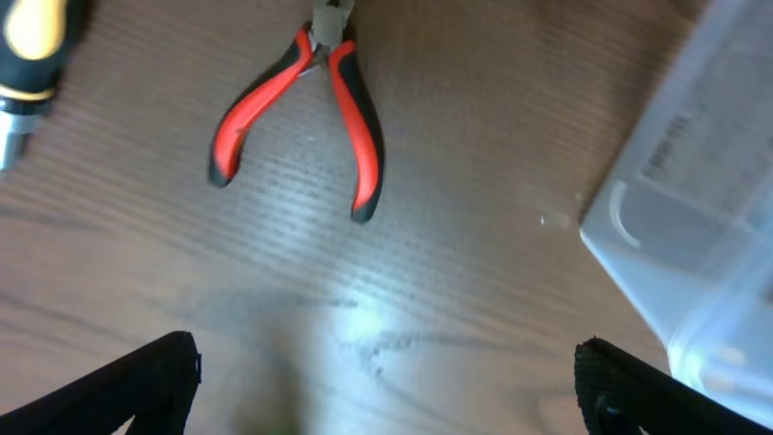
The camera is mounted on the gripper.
<question>The stubby yellow-and-black screwdriver seen at (41, 22), left of the hand or right of it?</question>
<answer>Left</answer>
<question>The pliers seen at (323, 42), left of the hand or right of it?</question>
<answer>Left</answer>
<question>remaining end effector advance to the pliers seen at (323, 42)? Roughly is fine.</question>
<answer>Approx. 12 centimetres</answer>
<question>The stubby yellow-and-black screwdriver seen at (41, 22) — how far ahead of the fingertips along the approach axis? Roughly is fine.</question>
<answer>Approx. 9 centimetres</answer>
